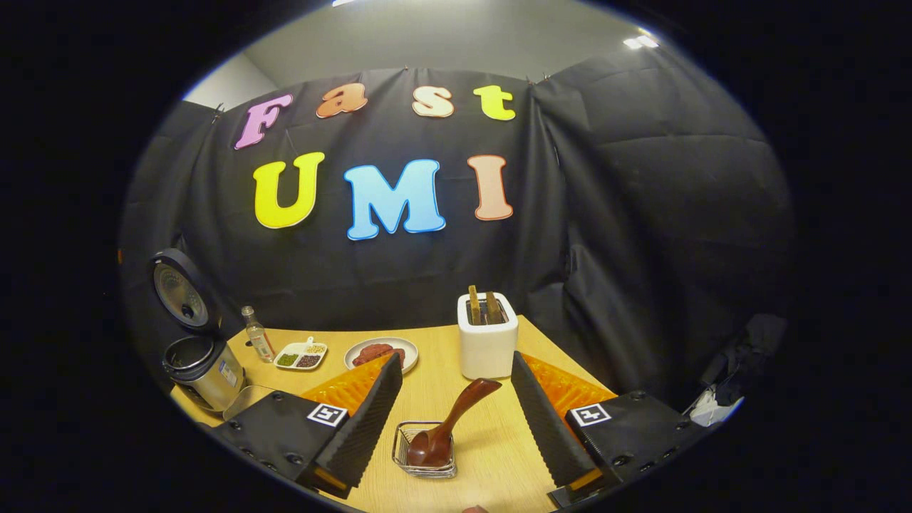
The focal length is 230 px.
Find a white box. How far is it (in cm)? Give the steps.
Position in the image: (486, 342)
Endpoints: (459, 333), (518, 333)
Span in pixels = 518 - 459 = 59 px
True span ≈ 11.7 cm
Distance = focal length * true span / span in pixels = 230 * 11.7 / 59 = 45.6 cm
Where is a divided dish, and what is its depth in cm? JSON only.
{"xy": [301, 355], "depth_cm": 51.9}
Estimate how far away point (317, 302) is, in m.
0.773
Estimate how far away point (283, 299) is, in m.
0.715
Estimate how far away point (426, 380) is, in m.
0.468
